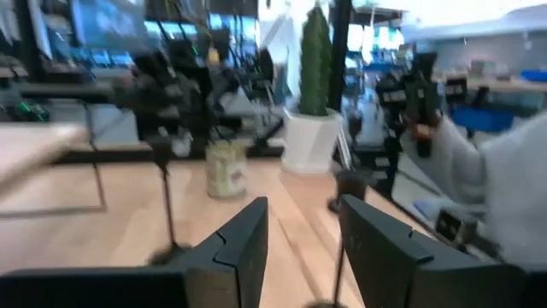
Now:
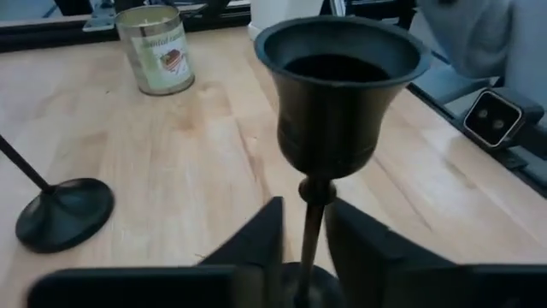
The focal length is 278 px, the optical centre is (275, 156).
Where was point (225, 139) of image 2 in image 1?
[271, 231]
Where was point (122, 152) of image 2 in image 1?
[203, 233]
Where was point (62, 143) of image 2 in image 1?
[162, 224]
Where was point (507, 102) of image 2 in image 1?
[453, 216]
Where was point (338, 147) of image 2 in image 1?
moved
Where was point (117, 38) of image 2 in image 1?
[188, 160]
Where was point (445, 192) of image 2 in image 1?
hidden
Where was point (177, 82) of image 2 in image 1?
[236, 192]
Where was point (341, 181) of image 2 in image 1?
hidden
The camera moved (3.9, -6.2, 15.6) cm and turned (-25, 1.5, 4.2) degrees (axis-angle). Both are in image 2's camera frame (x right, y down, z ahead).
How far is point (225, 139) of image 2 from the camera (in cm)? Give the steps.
Same point in image 1: (271, 231)
Lens distortion: small
With the camera's turn undone = (271, 231) rotated by (25, -1.5, -4.2) degrees = (265, 108)
Parallax in x = 265 − 225 = 40 px
Pixels from centre = 265 − 275 = -10 px
Depth = (focal length × move right − pixels from centre × move ahead) / parallax = (278 × 3.9 − (-10) × 15.6) / 40 = (1084.2 − (-156)) / 40 = 1240.2 / 40 = 31.0 cm
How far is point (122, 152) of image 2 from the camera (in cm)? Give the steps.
Same point in image 1: (203, 233)
Lens distortion: small
With the camera's turn undone = (203, 233) rotated by (25, -1.5, -4.2) degrees = (198, 115)
Parallax in x = 198 − 122 = 76 px
Pixels from centre = 198 − 275 = -77 px
Depth = (focal length × move right − pixels from centre × move ahead) / parallax = (278 × 3.9 − (-77) × 15.6) / 76 = (1084.2 − (-1201.2)) / 76 = 2285.4 / 76 = 30.1 cm
